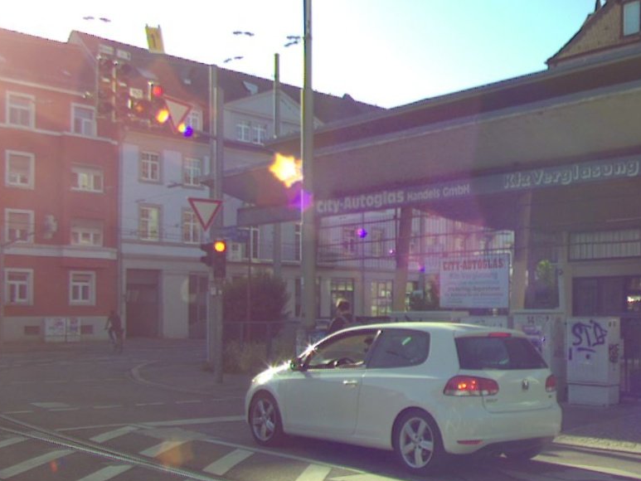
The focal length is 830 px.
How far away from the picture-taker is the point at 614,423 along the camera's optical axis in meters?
11.0

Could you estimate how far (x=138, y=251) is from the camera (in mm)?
57484

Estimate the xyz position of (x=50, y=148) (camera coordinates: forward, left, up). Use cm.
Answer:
(5460, 1579, 528)

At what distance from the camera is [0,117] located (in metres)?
53.0

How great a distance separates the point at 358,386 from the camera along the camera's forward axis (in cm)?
845

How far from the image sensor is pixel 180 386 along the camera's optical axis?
19.5 metres

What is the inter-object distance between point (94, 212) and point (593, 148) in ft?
148

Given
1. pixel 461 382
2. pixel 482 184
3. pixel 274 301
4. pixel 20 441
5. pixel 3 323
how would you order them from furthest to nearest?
pixel 3 323, pixel 274 301, pixel 482 184, pixel 20 441, pixel 461 382

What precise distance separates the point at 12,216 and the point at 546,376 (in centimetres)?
4899

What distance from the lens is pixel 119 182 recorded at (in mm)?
57049

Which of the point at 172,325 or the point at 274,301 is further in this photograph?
the point at 172,325

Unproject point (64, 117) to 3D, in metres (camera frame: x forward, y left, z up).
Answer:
(55.23, 15.19, 7.20)

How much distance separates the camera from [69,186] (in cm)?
5466

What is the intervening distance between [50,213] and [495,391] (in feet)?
164

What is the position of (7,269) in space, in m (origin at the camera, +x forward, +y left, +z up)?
(52.53, 17.73, -1.75)

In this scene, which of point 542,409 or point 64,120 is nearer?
point 542,409

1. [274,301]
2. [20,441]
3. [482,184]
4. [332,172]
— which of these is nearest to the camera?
[20,441]

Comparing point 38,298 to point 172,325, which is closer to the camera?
point 38,298

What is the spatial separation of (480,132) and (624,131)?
271 centimetres

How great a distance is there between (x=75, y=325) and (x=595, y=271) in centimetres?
3664

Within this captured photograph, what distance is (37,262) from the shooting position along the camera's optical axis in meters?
53.6

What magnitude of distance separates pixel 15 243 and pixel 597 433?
42895 millimetres

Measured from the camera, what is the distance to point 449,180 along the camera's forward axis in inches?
664
